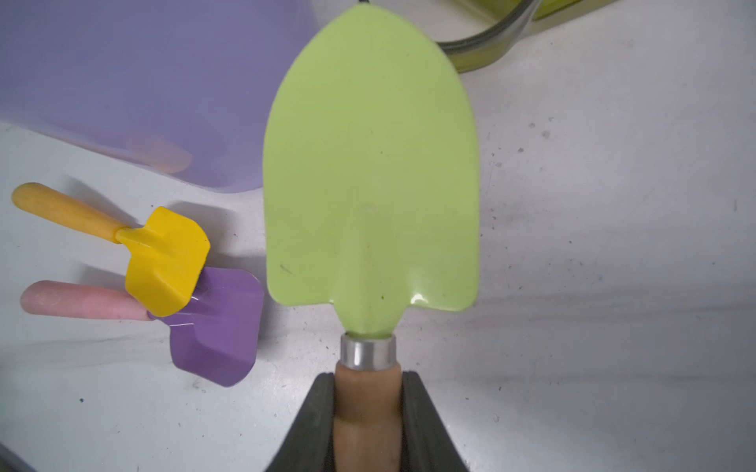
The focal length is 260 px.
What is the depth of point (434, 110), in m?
0.081
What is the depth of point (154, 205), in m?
0.235
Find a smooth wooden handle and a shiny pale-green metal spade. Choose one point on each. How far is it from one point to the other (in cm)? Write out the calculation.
Smooth wooden handle: pixel (367, 409), depth ≈ 7.5 cm
Shiny pale-green metal spade: pixel (371, 163), depth ≈ 8.3 cm
Difference across the image ≈ 6.7 cm
Depth difference = 8.3 - 7.5 = 0.8 cm
Distance = sqrt(difference across the image^2 + depth difference^2) = sqrt(6.7^2 + 0.8^2) = 6.7 cm
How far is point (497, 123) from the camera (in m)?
0.185
